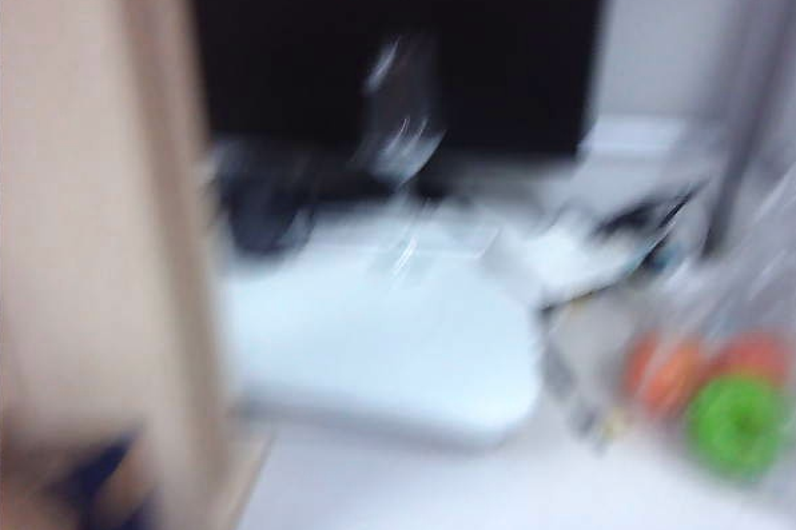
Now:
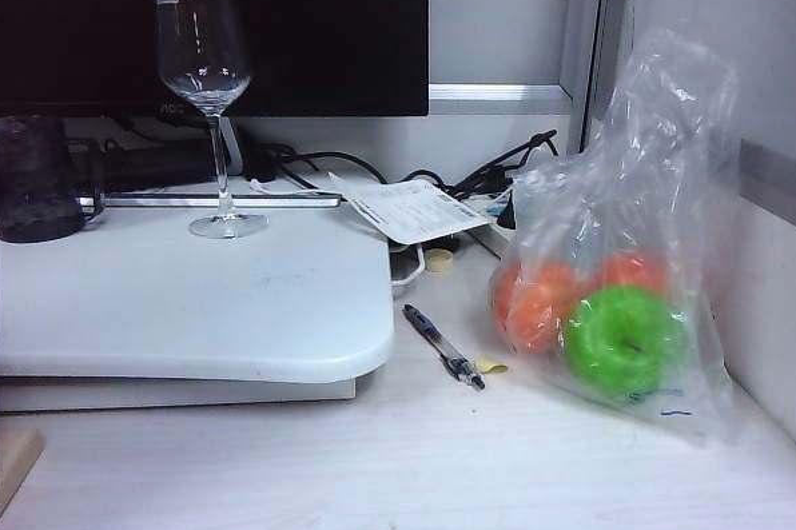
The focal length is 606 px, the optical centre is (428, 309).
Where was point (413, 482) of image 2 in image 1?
[542, 524]
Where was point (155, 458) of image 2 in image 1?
[349, 469]
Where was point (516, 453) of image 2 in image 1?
[631, 511]
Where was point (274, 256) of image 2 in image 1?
[441, 300]
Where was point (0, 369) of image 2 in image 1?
[247, 386]
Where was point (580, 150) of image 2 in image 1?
[737, 195]
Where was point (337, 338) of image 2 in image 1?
[491, 393]
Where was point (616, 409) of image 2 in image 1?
[728, 484]
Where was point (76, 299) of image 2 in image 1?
[295, 330]
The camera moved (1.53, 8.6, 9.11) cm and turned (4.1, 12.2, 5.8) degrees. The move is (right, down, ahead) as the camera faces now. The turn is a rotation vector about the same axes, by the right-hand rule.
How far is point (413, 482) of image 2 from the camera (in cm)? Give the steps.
Match in image 1: (542, 524)
Lens distortion: small
Without the rotation = (542, 524) rotated by (-4.1, -12.2, -5.8) degrees = (437, 563)
Parallax in y = 563 - 482 = 81 px
Pixels from centre = 563 - 309 = 254 px
Depth = (focal length * move down - pixels from centre * move ahead) / parallax = (606 * 8.6 - 254 * 9.11) / 81 = (5211.6 - 2313.94) / 81 = 2897.66 / 81 = 35.8 cm
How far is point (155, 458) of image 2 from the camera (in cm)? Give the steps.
Match in image 1: (349, 469)
Lens distortion: small
Without the rotation = (349, 469) rotated by (-4.1, -12.2, -5.8) degrees = (229, 540)
Parallax in y = 540 - 458 = 82 px
Pixels from centre = 540 - 309 = 231 px
Depth = (focal length * move down - pixels from centre * move ahead) / parallax = (606 * 8.6 - 231 * 9.11) / 82 = (5211.6 - 2104.41) / 82 = 3107.19 / 82 = 37.9 cm
